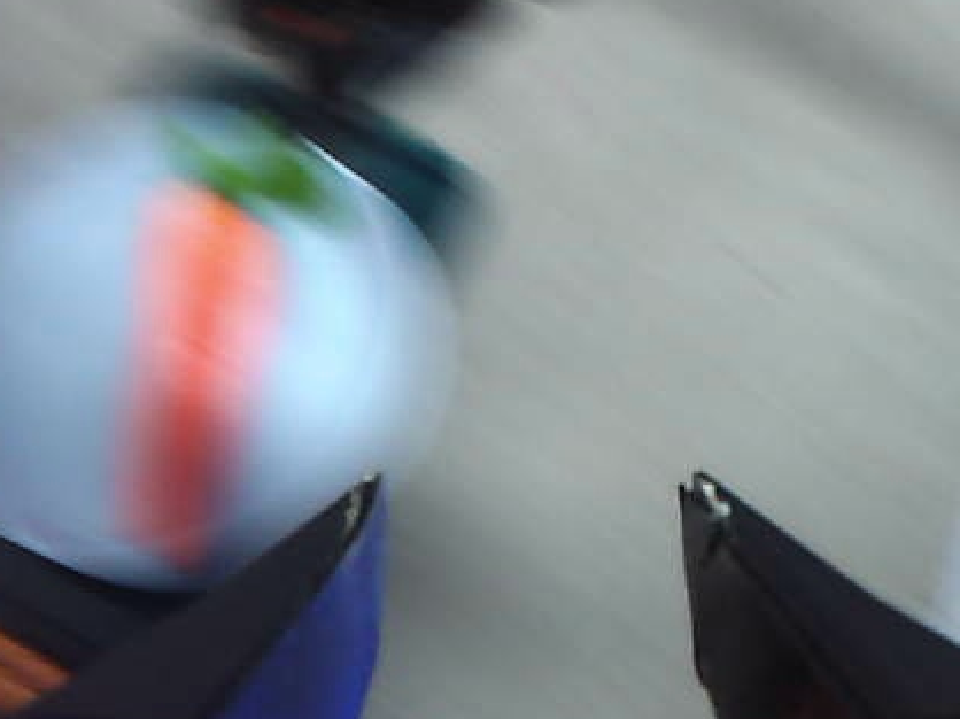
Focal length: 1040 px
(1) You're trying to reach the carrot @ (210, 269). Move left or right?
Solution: Left.
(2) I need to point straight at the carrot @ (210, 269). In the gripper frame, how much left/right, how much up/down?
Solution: Move 15 cm to the left and 8 cm down.
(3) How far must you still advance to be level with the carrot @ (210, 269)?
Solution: Around 34 cm to go.
